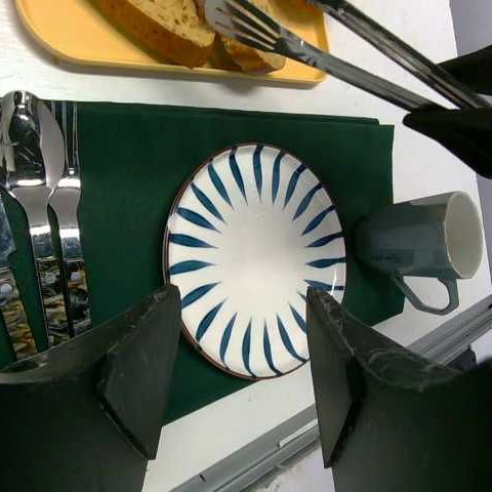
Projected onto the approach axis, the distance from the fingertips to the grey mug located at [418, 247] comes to 16cm.
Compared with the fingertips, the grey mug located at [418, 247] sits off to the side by 16cm to the right.
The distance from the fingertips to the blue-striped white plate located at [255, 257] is 21cm.
